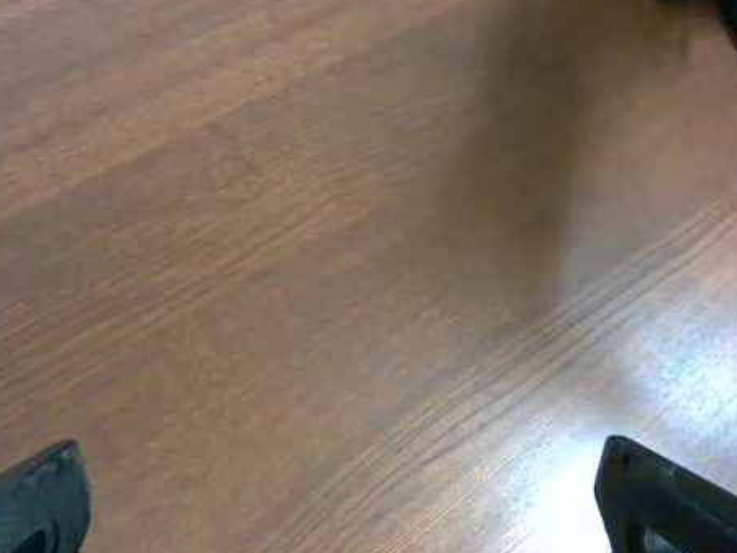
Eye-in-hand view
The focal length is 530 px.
Between point column 394, row 182 and point column 203, row 511, the one that lies farther from the camera is point column 394, row 182.
Of point column 402, row 456 and point column 148, row 518, the camera is closer to point column 148, row 518.
The distance of point column 394, row 182 from point column 342, row 252 is about 0.065 m.
When point column 342, row 252 and point column 221, row 510 are compared by distance to the camera, the closer is point column 221, row 510.
The camera depth at point column 268, row 44 is 0.372 m.
